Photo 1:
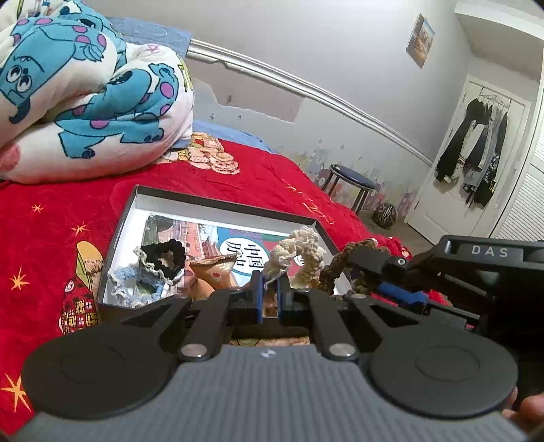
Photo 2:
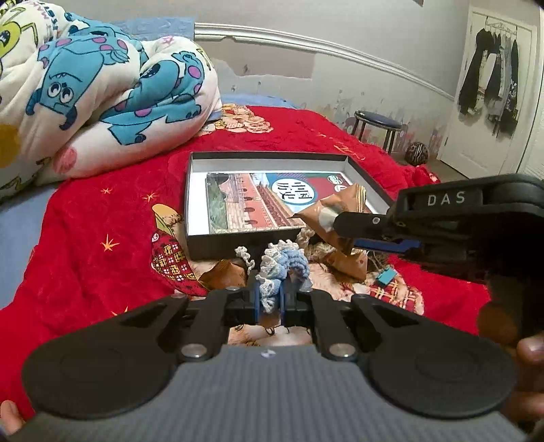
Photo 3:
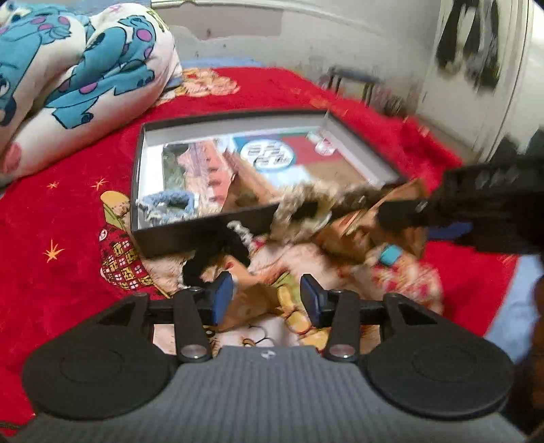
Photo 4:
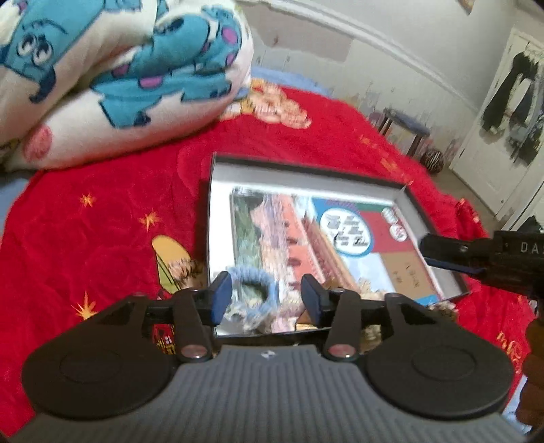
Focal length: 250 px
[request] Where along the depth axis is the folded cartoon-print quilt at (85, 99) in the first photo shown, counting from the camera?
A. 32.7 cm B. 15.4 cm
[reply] A
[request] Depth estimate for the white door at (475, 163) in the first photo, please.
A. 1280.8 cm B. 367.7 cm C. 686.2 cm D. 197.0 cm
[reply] D
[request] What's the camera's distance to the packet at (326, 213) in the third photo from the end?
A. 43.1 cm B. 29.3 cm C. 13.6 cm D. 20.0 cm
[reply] D
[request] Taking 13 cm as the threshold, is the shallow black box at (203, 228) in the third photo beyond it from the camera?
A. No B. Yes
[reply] B
